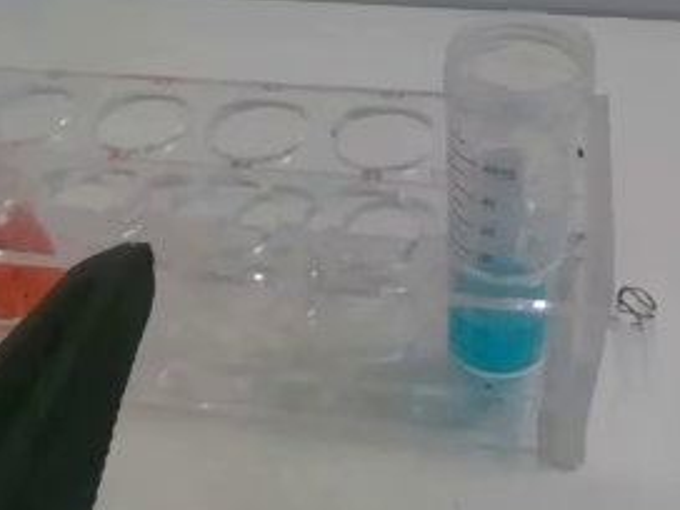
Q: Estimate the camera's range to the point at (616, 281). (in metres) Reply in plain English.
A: In camera coordinates, the point at (616, 281) has a depth of 0.284 m.
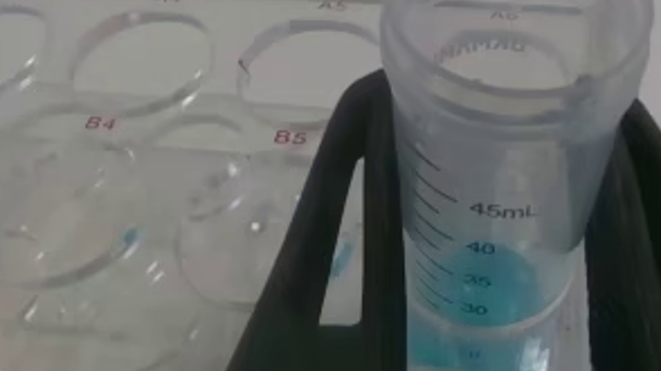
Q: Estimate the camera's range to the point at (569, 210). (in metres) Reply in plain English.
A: In camera coordinates, the point at (569, 210) has a depth of 0.107 m.
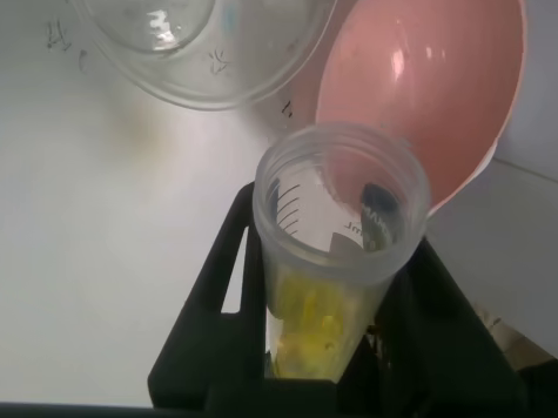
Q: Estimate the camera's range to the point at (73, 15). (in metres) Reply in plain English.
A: In camera coordinates, the point at (73, 15) has a depth of 0.183 m.
